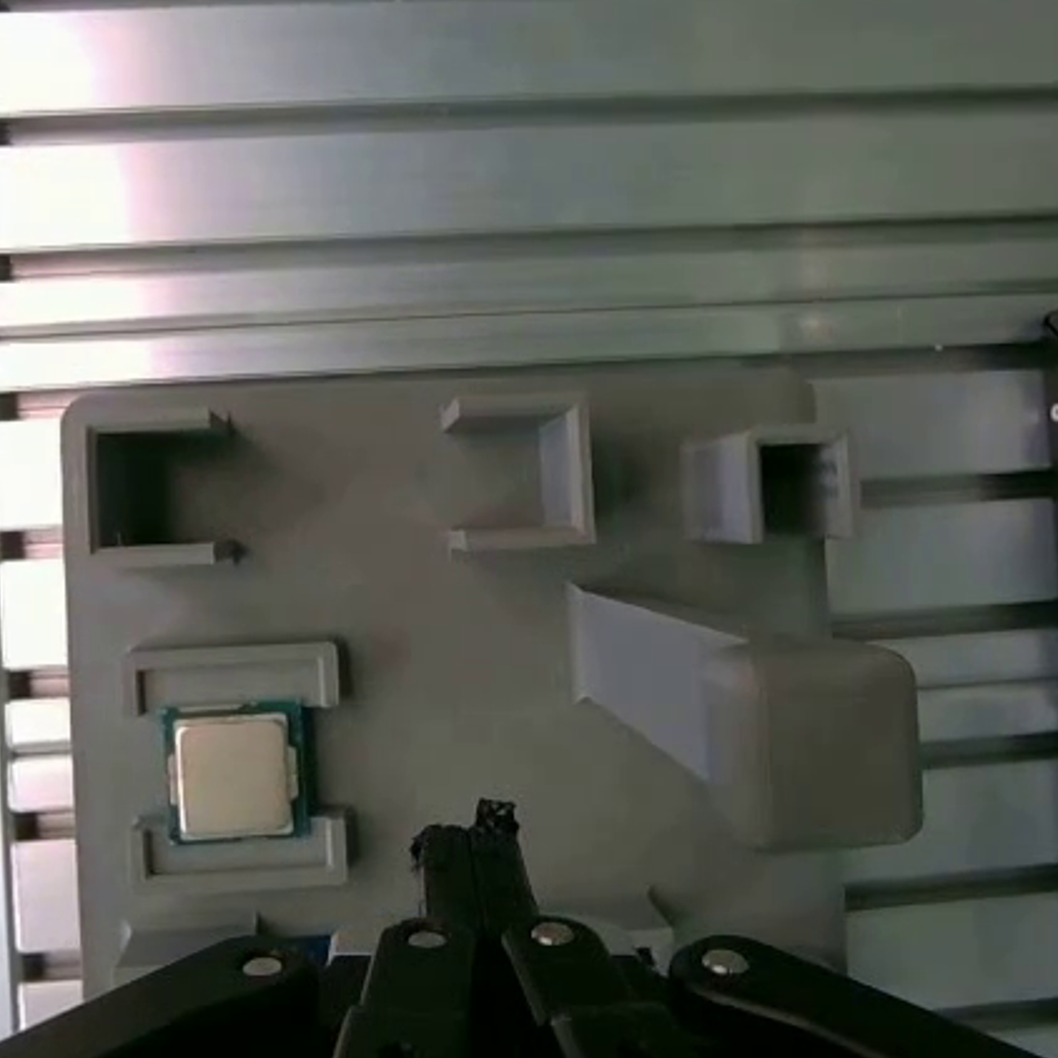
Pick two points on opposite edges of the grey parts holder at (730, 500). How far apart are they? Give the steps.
Real size ≈ 4.7 cm
Edge pixels: (685, 488), (852, 480)
Apparent size = √((852 − 685)² + (488 − 480)²) = 167 px
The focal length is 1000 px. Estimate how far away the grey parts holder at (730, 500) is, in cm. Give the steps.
Distance from the camera = focal length × real size / apparent size = 1000 × 4.7 / 167 = 28.1 cm
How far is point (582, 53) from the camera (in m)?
0.30
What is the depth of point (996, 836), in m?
0.30
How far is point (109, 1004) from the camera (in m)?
0.10
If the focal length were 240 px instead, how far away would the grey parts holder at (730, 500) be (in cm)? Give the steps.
Distance from the camera = focal length × real size / apparent size = 240 × 4.7 / 167 = 6.8 cm
